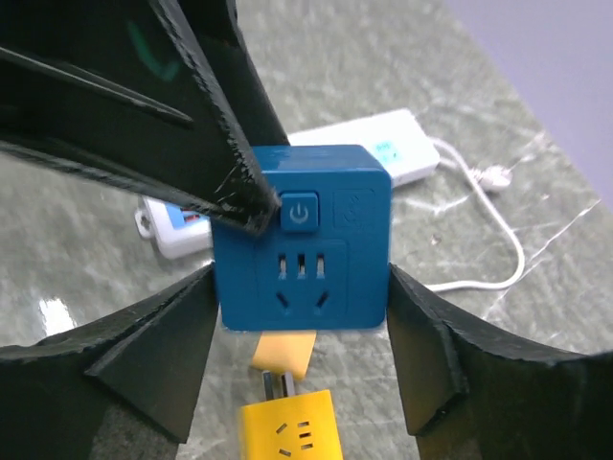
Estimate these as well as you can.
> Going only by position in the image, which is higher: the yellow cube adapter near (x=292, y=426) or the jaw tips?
The jaw tips.
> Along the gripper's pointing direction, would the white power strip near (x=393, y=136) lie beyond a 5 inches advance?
Yes.
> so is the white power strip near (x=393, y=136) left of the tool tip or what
No.
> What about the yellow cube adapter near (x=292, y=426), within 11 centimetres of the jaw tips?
No.
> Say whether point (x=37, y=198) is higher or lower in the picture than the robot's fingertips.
Higher.
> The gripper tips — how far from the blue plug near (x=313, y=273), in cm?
2.3 centimetres.
